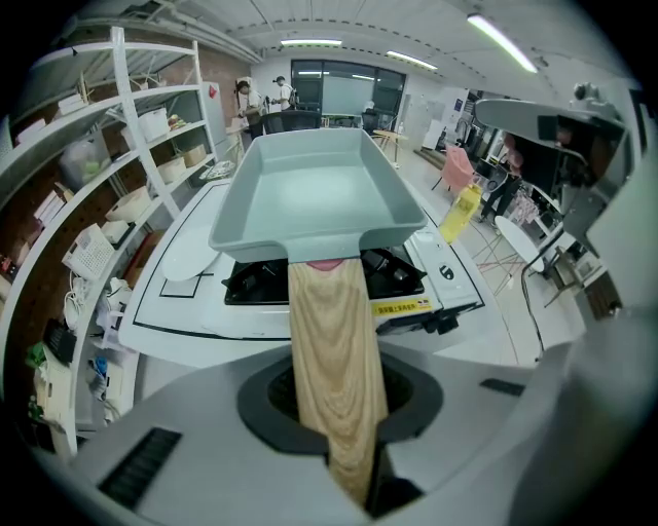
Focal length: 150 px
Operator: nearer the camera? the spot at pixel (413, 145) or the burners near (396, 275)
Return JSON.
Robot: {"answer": "burners near (396, 275)"}
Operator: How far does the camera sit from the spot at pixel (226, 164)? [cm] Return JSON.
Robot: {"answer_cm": 138.3}
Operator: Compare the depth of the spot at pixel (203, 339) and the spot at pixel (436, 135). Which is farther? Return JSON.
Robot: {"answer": "spot at pixel (436, 135)"}
